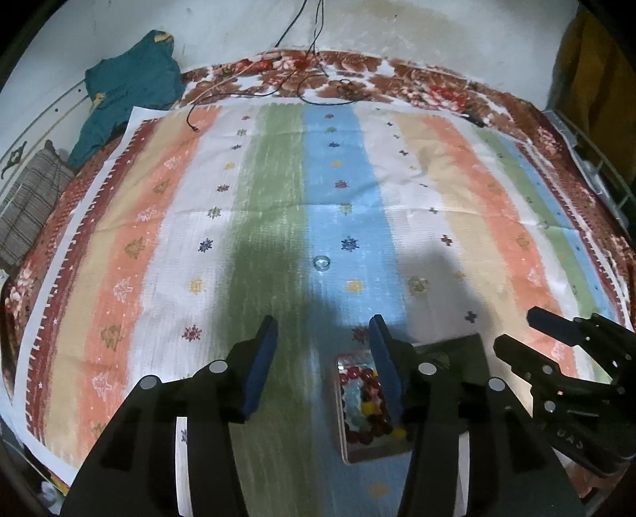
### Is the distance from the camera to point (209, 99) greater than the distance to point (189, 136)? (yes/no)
Yes

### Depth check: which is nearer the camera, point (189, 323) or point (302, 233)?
Point (189, 323)

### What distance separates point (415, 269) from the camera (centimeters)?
About 29.7 cm

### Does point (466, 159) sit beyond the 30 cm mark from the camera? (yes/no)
Yes

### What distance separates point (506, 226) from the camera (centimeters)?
About 35.3 cm

